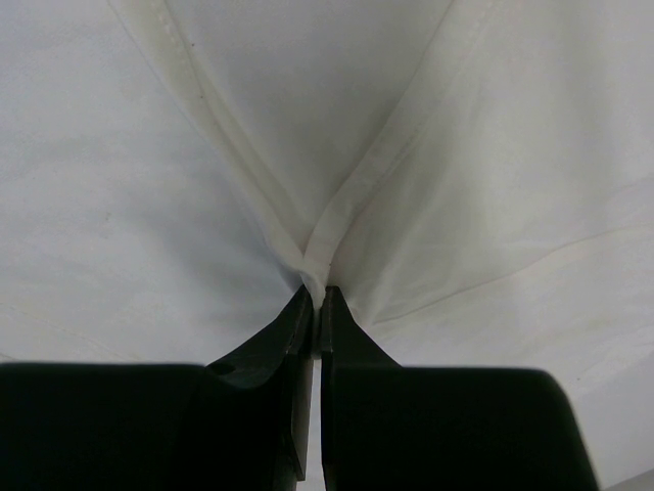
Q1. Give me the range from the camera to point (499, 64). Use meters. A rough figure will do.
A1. 0.11 meters.

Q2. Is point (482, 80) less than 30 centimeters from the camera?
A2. Yes.

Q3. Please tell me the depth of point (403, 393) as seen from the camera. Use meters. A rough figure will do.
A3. 0.03 meters.

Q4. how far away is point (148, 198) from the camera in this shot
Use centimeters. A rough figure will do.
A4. 12 centimeters.

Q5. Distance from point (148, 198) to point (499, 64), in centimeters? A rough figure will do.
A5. 11 centimeters.

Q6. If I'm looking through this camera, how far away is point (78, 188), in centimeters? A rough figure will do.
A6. 11 centimeters.

